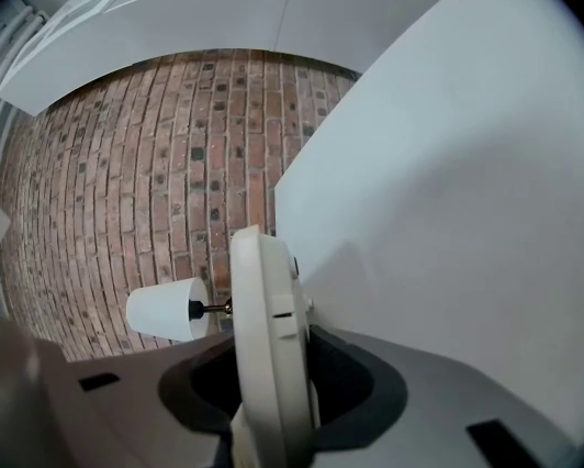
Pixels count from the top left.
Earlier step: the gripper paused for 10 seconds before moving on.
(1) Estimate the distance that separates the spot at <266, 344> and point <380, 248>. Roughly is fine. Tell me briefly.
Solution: Straight line: 9 centimeters.
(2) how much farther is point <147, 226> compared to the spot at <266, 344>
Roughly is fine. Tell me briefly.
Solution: Something like 33 centimeters.
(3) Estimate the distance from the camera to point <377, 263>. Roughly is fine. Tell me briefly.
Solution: It's roughly 11 centimeters from the lens.
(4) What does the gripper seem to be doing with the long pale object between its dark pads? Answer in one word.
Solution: Holding
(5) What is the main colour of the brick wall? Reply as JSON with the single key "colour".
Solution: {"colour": "reddish-brown"}
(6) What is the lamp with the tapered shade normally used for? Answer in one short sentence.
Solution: It is used to light up a room.
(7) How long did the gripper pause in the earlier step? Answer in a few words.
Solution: 10 seconds
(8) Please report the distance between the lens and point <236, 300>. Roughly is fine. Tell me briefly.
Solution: Point <236, 300> sits about 7 centimeters away.
